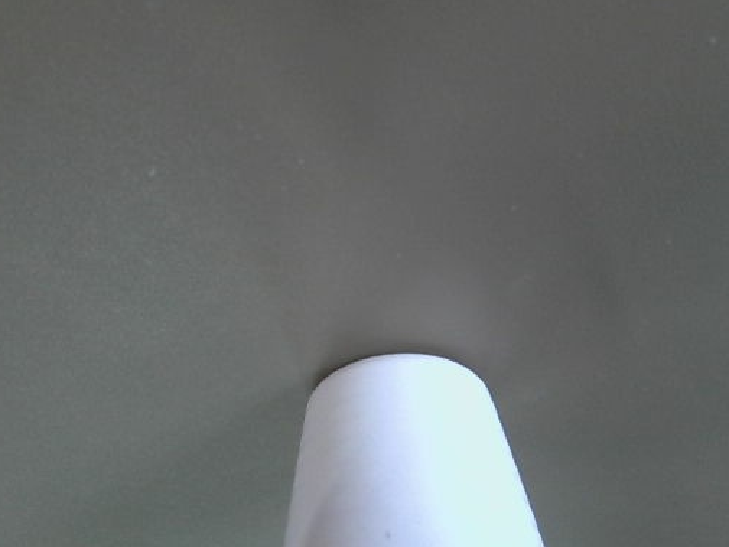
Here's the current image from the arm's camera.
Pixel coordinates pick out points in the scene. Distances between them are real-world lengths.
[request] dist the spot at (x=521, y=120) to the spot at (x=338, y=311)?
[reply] 7.3 centimetres
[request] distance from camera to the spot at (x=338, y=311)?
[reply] 18.3 centimetres
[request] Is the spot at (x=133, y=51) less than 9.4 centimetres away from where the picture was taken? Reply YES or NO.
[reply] NO
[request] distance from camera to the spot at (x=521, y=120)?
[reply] 13.8 centimetres
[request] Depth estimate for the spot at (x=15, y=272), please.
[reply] 16.4 centimetres
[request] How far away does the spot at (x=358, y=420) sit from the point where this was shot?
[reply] 18.1 centimetres
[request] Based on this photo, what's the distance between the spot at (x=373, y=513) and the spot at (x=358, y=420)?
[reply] 2.8 centimetres
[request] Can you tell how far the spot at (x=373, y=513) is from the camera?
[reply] 15.9 centimetres
